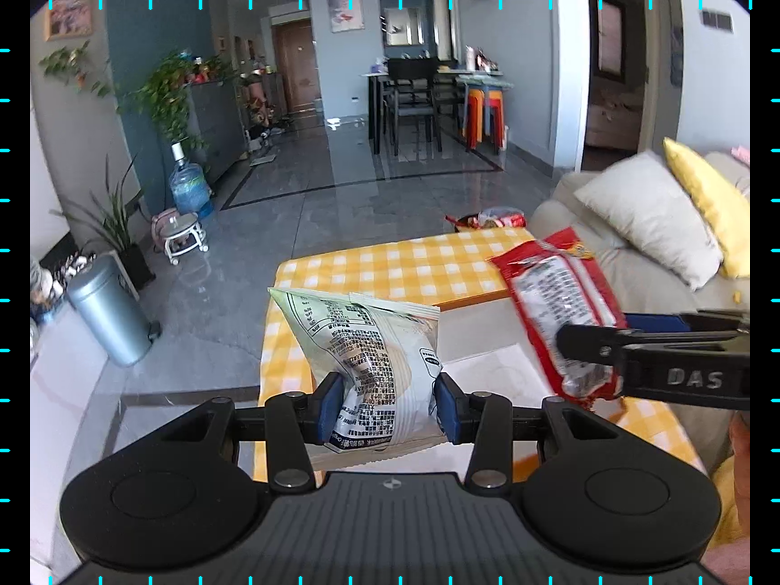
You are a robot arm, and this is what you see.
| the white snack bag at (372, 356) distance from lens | 0.4 ft |
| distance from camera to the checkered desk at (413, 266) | 2.1 ft |
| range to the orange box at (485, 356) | 1.5 ft |
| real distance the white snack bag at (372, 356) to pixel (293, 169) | 9.4 ft |
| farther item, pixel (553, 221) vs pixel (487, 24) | pixel (487, 24) |
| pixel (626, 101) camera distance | 10.0 ft |
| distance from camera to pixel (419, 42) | 12.5 ft |
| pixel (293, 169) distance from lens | 8.6 ft |
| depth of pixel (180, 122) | 6.0 ft |
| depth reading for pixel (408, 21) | 11.8 ft |
